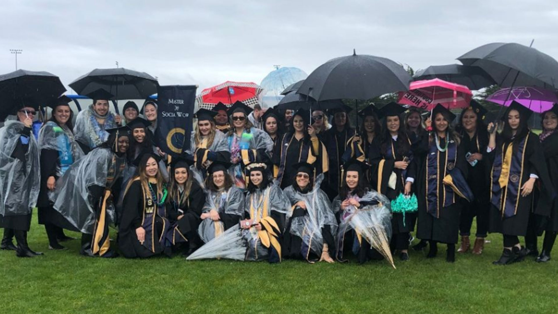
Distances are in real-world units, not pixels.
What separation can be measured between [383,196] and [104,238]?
3.41 metres

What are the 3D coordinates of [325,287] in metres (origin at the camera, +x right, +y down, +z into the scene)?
(0.45, 1.27, 4.76)

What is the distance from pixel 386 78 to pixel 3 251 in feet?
17.1

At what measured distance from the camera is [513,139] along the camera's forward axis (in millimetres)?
5570

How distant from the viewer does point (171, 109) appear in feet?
22.4

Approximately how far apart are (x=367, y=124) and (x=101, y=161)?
10.9ft

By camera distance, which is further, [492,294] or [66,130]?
[66,130]

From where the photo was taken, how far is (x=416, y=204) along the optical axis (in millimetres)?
5770

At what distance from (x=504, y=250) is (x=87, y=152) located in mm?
5329

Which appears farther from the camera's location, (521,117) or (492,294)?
(521,117)

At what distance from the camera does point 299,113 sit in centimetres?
640

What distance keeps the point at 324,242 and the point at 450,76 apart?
9.94 feet

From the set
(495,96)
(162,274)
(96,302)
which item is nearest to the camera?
(96,302)

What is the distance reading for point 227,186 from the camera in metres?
6.11

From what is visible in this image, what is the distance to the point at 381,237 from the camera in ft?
18.1

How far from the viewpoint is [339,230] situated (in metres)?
5.82

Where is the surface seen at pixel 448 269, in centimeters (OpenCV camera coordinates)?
(188, 125, 546)

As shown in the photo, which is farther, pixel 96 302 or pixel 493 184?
pixel 493 184

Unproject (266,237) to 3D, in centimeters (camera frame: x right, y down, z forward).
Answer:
(-15, 95, 573)

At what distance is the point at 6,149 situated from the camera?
566 centimetres

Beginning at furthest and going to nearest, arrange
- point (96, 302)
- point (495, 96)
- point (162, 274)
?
point (495, 96)
point (162, 274)
point (96, 302)

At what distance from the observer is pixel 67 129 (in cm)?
630

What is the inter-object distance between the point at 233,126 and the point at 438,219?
2877 mm
